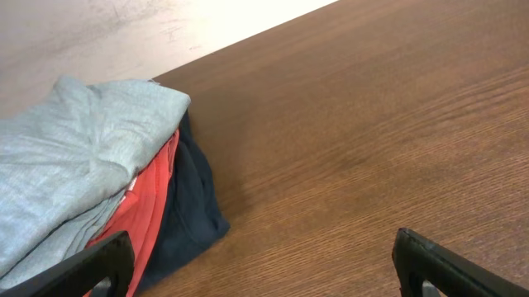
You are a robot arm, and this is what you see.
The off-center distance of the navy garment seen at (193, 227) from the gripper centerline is 0.063m left.
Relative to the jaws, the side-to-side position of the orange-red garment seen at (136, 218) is 0.101m left.
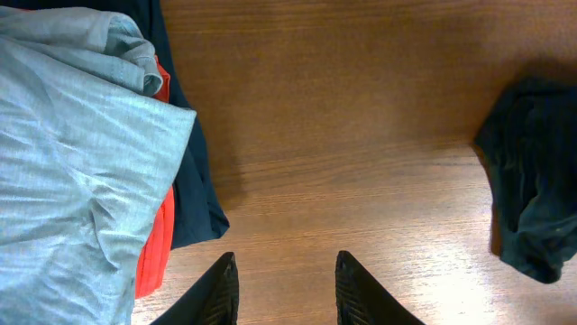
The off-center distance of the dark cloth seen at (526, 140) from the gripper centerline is 0.264m right.
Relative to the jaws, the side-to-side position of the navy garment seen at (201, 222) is 0.088m left.
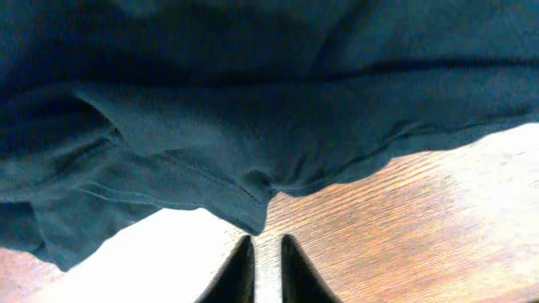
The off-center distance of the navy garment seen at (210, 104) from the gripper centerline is 0.021m left.
